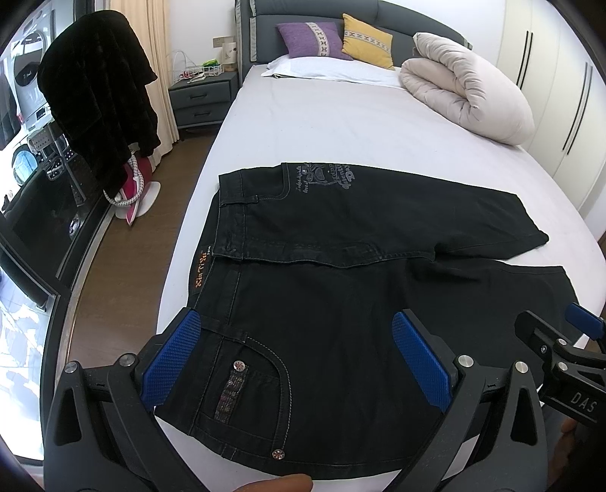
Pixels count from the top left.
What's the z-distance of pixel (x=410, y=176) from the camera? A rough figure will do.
0.44 meters.
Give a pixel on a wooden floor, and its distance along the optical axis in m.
(x=152, y=235), 1.08 meters
